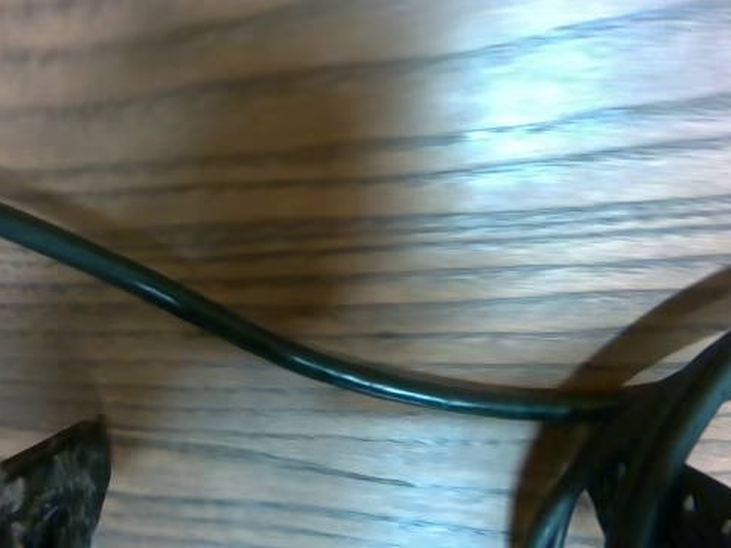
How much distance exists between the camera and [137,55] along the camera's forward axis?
0.263 ft

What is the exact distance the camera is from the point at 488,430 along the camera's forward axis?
96mm

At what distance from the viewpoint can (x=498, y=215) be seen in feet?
0.28

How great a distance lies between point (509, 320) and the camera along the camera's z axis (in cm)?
9.1

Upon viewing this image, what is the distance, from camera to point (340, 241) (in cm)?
8.7

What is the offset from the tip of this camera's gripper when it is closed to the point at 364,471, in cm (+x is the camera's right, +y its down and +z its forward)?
(0.3, 0.6, 0.5)

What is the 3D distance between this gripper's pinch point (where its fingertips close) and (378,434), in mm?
7

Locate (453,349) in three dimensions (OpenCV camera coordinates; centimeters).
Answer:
(1.6, 1.4, 9.2)

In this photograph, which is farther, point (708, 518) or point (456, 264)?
point (456, 264)

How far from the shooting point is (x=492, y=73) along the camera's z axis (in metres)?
0.08

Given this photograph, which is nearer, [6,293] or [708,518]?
[708,518]

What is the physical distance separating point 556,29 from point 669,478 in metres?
0.07

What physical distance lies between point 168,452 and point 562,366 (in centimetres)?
8.0

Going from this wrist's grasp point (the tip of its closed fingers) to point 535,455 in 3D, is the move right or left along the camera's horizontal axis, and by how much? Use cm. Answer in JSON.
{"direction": "right", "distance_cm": 3.7}

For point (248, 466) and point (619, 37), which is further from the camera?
point (248, 466)

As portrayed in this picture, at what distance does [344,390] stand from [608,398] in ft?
0.16

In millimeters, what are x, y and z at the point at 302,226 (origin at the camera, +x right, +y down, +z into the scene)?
(-11, -8, 87)

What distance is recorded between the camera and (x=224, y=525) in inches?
4.10

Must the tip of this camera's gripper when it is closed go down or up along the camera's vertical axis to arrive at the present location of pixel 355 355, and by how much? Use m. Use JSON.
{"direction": "up", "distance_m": 0.019}

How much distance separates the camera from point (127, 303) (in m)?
0.09

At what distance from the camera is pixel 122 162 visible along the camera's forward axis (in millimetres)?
85

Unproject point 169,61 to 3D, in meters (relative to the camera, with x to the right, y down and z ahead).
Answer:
(-0.032, -0.035, 0.080)

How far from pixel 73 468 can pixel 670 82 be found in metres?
0.12

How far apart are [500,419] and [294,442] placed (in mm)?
41

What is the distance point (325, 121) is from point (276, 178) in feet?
0.04
